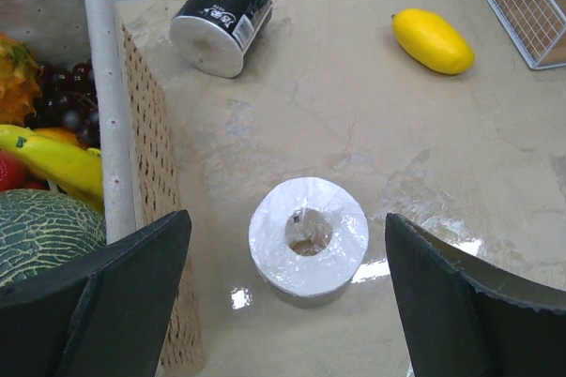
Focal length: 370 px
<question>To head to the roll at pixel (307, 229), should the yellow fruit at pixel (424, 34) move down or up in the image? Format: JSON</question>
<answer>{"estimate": "down"}</answer>
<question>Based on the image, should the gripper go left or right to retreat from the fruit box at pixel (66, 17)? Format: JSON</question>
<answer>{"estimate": "right"}</answer>
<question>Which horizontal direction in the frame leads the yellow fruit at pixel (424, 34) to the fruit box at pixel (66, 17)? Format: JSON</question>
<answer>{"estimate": "left"}</answer>
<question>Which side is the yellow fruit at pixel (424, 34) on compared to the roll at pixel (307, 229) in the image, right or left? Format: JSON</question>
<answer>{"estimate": "right"}</answer>
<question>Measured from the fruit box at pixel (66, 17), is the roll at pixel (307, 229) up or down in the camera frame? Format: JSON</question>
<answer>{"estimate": "down"}</answer>
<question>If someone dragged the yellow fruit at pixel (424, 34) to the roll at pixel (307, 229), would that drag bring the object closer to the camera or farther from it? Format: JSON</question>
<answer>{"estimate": "closer"}</answer>
